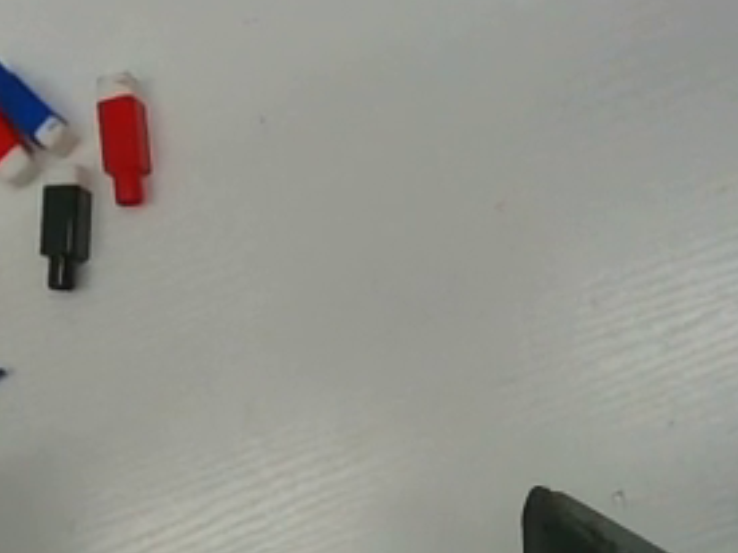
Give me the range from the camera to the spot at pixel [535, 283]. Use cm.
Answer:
31.1
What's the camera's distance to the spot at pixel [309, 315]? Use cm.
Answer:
32.1
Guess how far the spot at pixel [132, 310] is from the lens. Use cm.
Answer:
33.2
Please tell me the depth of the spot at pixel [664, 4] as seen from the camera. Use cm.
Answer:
32.0
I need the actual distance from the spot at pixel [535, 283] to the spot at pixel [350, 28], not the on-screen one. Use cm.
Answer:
9.8
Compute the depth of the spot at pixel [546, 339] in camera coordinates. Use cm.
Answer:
30.7
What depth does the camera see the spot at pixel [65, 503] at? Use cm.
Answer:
32.4
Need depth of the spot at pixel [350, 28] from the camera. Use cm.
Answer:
33.7
